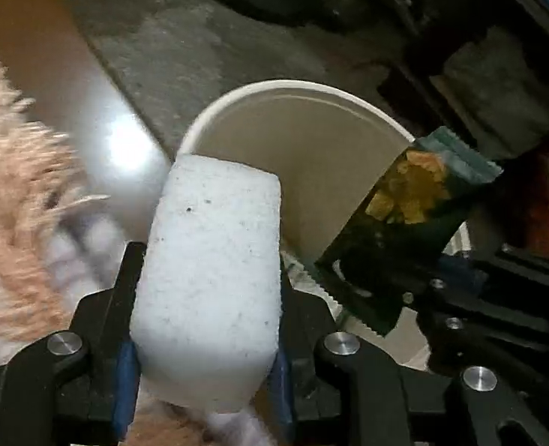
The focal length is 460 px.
Do you think the white foam block at (211,281) or the bin at (283,124) is closer to the camera?
white foam block

Do you think the wrapper at (414,214) or the point at (439,19) is closer to the camera?
wrapper at (414,214)

Do you think the point at (400,9) or the point at (228,419) is closer to the camera?
point at (228,419)

Do you think the point at (102,331) or the point at (514,153) is closer to the camera?
point at (102,331)

Do you think the point at (7,71) or the point at (234,9) is closer to the camera?
point at (7,71)

How far is it from the bin at (283,124) over to the white foam block at (211,281), in centimetres? Leave out the unit.
34.9

